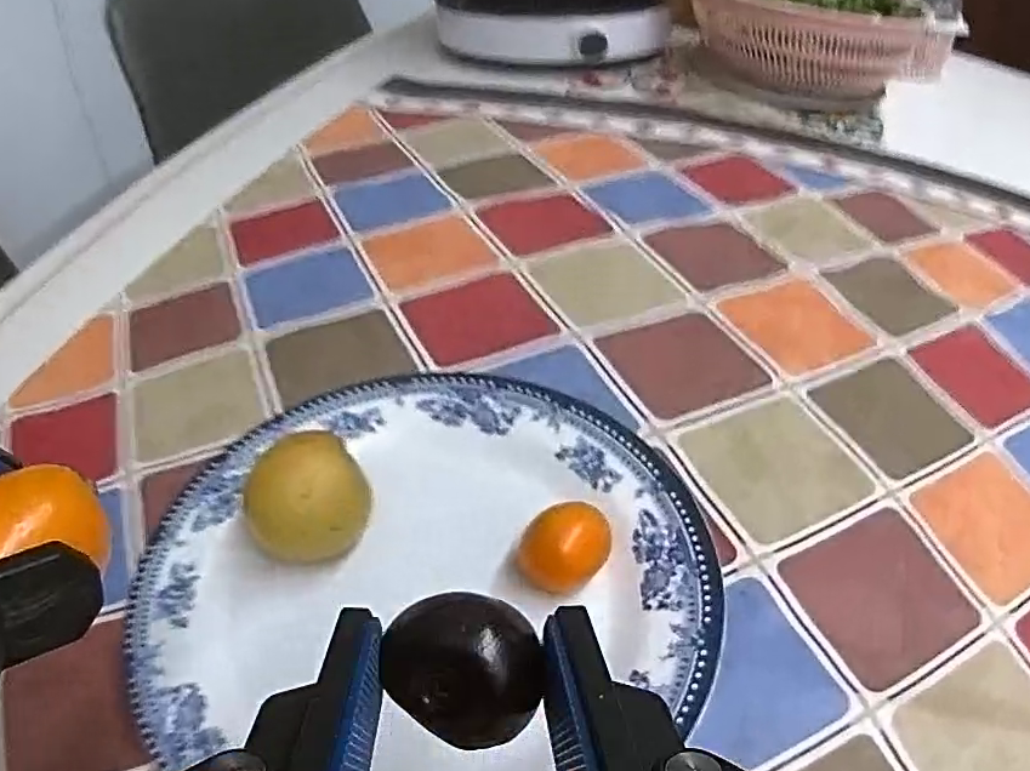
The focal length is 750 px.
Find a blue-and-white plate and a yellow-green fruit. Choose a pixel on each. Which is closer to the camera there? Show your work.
Blue-and-white plate: at (460, 461), depth ≈ 31.2 cm
Yellow-green fruit: at (305, 500), depth ≈ 25.8 cm
Comparison: 25.8 < 31.2
Closer to the camera: yellow-green fruit
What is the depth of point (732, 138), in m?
0.537
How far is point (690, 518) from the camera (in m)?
0.269
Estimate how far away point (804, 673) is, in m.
0.235
